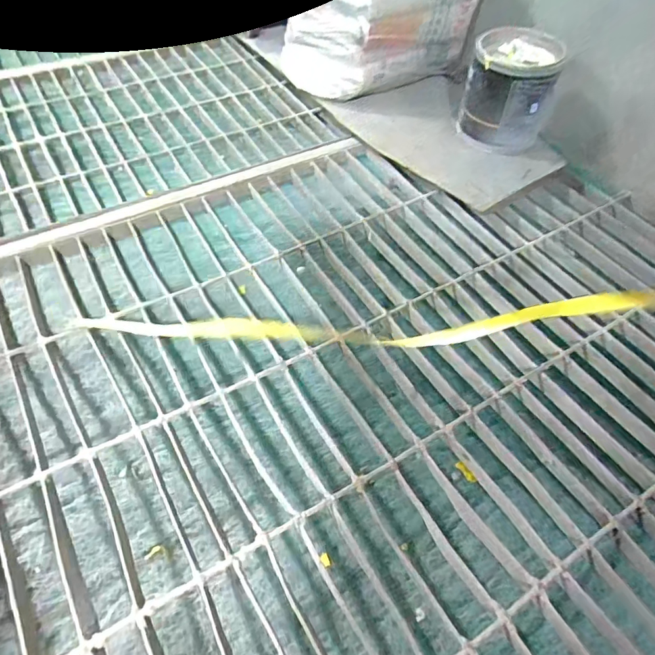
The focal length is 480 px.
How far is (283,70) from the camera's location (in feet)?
3.331

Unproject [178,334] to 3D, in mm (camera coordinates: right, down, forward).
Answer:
(-208, 10, 666)

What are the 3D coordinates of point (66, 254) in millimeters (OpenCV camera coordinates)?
(-399, -111, 730)

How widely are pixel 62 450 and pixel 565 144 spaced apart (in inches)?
38.85

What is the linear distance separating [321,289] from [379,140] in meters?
0.331

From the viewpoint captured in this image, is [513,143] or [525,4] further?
[525,4]

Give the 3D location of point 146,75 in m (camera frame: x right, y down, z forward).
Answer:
(-0.387, -0.538, 1.019)

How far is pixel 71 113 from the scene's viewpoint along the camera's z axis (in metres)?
0.940

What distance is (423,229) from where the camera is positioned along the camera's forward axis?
82.2cm

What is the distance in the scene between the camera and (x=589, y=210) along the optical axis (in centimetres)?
83.5

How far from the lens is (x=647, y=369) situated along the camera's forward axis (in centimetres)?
64.7

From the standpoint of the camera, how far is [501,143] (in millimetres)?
822

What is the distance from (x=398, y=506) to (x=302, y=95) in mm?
828

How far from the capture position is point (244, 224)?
0.800 metres

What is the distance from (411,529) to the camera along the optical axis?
0.594 meters

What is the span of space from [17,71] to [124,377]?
801 mm

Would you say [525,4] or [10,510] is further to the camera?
[525,4]

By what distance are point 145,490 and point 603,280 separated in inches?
29.95

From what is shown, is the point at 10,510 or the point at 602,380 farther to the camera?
the point at 602,380

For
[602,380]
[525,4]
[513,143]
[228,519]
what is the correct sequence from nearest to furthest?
[228,519], [602,380], [513,143], [525,4]

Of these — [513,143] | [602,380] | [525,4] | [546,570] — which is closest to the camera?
[546,570]

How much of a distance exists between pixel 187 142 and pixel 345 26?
355mm

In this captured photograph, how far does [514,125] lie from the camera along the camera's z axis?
2.620ft
